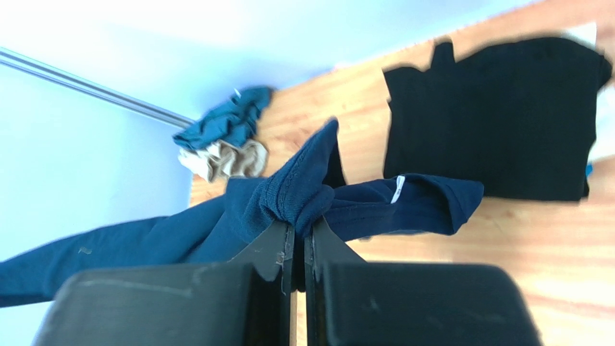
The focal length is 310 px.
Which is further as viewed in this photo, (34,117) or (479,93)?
(34,117)

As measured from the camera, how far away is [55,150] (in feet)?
2.556

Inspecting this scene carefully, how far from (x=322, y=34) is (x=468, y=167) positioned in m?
0.373

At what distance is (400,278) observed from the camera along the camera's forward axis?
3.3cm

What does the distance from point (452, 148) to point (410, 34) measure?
0.915 feet

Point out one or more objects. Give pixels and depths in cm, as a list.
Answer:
- black t-shirt (498,116): 39.5 cm

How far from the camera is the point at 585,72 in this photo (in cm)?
33.7

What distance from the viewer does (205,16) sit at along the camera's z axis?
1.878ft

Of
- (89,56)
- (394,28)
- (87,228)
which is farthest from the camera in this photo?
(87,228)

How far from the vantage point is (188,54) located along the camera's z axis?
0.690m

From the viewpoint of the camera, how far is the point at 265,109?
83.4 cm

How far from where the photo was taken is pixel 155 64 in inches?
28.98

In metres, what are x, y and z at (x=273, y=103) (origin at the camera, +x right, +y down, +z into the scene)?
(-0.081, -0.183, 0.823)

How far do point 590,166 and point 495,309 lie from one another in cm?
50.8

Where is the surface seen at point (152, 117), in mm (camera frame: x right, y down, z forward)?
(-478, -174, 977)

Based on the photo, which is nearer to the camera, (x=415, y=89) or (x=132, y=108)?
(x=415, y=89)

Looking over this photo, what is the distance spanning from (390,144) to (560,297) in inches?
11.74

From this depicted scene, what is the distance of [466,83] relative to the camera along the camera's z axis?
16.46 inches
